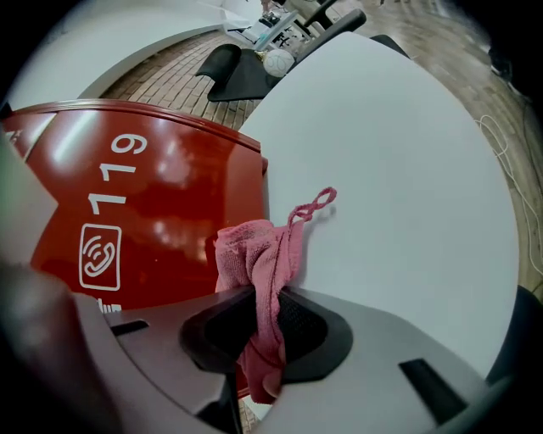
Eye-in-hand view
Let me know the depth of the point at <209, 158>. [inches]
4.6 inches
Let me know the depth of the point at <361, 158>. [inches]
3.4 inches
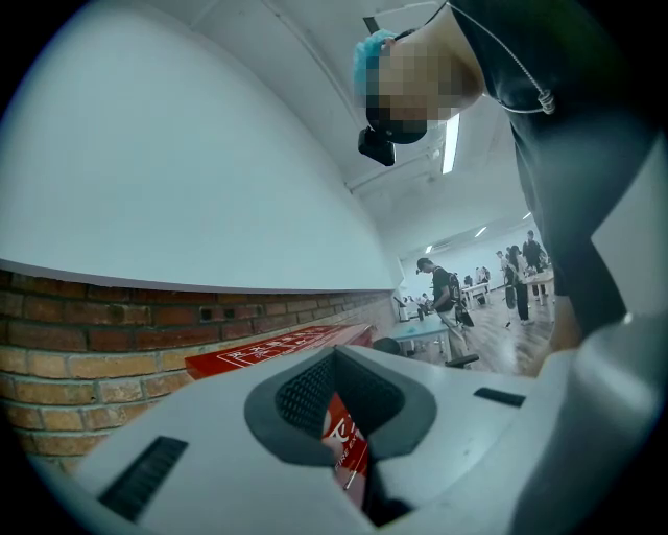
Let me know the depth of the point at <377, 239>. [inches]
101.1 inches
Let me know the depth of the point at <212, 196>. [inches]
13.6 inches
